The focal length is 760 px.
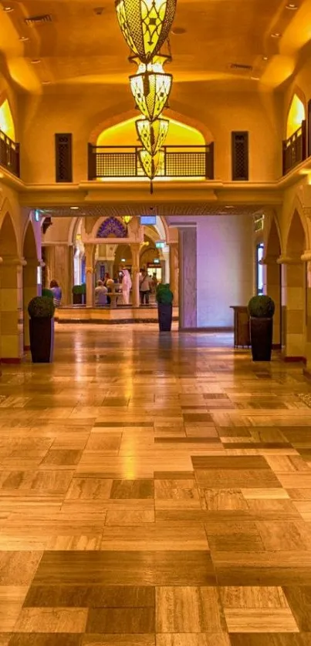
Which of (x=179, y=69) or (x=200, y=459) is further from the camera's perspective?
(x=179, y=69)

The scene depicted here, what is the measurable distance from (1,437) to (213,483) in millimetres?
2322

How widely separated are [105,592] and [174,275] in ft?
95.3

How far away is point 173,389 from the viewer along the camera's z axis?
9703mm

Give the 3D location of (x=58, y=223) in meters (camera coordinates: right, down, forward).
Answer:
(-4.02, -4.12, 31.39)

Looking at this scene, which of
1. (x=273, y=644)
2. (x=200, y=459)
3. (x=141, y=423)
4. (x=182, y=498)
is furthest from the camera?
(x=141, y=423)

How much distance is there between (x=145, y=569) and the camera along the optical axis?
11.8ft

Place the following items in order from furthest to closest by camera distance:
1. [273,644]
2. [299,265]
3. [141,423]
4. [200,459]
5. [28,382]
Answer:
1. [299,265]
2. [28,382]
3. [141,423]
4. [200,459]
5. [273,644]

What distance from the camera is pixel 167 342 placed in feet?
57.9

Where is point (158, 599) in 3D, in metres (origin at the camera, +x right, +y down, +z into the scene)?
(0.01, 1.18, 3.23)

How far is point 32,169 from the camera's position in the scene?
13.3 metres

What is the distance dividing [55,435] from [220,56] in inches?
273

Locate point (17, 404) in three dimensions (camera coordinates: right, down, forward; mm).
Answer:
(-1553, 920, 8539)

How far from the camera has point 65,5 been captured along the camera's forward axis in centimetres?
916

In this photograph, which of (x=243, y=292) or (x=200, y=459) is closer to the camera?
(x=200, y=459)

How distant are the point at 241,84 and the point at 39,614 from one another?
11230 millimetres

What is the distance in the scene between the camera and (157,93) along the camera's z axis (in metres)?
8.05

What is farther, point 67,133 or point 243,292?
point 243,292

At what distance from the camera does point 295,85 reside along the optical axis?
12039mm

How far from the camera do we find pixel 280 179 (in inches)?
509

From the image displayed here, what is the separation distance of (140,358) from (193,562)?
10250 mm

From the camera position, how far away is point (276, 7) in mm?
9086

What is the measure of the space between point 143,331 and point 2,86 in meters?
11.2
